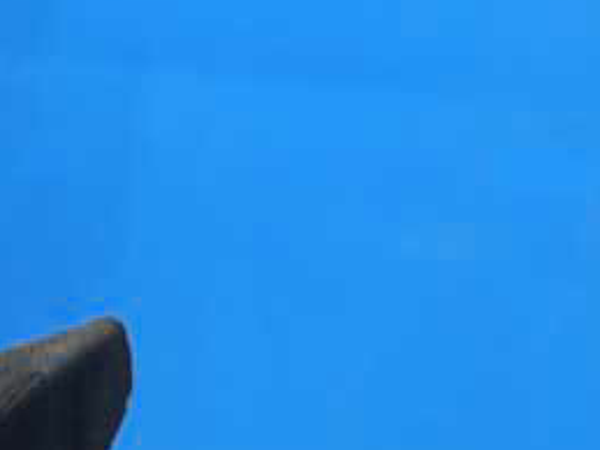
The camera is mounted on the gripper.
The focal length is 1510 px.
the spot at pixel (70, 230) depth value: 50 cm
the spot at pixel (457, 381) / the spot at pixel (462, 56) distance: 14 cm
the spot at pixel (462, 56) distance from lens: 55 cm
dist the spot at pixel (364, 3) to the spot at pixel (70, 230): 15 cm
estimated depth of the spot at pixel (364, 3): 56 cm
